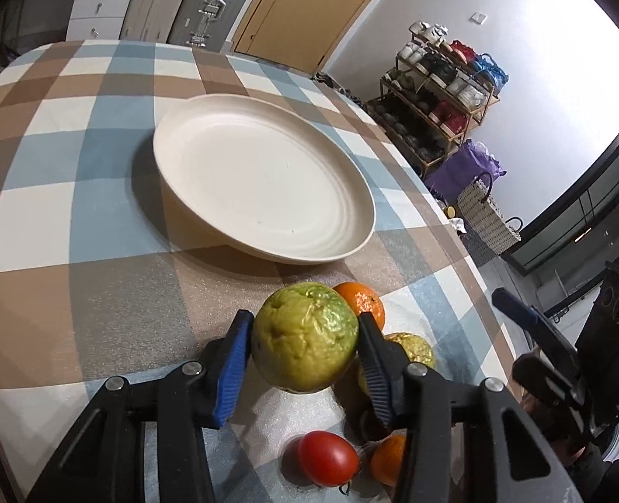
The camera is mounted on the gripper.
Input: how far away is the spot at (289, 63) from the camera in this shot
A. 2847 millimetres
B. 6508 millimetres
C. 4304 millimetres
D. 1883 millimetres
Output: A
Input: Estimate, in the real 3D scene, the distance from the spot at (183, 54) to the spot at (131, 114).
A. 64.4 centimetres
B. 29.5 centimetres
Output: B
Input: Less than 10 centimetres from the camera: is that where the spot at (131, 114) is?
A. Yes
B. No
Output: B
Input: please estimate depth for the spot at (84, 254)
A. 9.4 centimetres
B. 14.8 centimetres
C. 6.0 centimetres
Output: B
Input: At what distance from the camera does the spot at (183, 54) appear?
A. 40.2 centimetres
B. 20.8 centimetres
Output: A
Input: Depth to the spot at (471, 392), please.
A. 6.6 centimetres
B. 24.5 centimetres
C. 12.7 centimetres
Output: A
